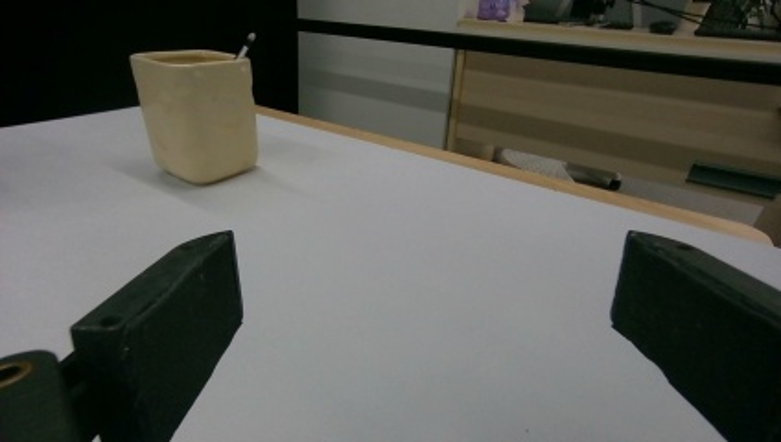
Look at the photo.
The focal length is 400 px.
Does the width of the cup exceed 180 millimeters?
No.

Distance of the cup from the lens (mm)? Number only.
331

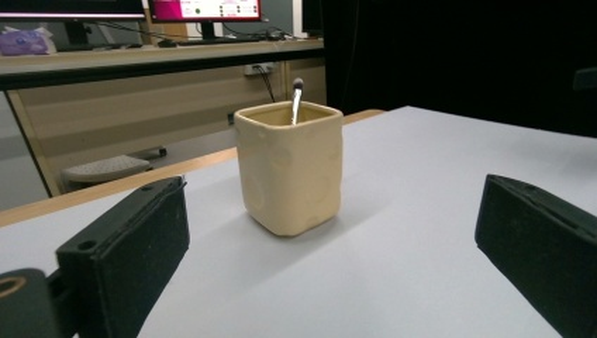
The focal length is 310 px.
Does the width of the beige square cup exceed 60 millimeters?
Yes.

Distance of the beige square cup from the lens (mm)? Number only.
245

